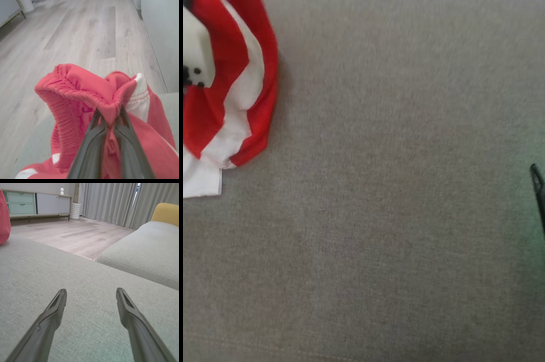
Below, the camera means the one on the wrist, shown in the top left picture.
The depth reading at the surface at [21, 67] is 5 feet.
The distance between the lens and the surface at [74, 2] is 8 feet.
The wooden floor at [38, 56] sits 5 feet from the camera.
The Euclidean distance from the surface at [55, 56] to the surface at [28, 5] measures 6 feet.
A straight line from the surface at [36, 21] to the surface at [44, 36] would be 2 feet long.
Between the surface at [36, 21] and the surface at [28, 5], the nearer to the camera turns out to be the surface at [36, 21].
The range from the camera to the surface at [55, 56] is 5 feet.
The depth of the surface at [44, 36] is 6 feet.
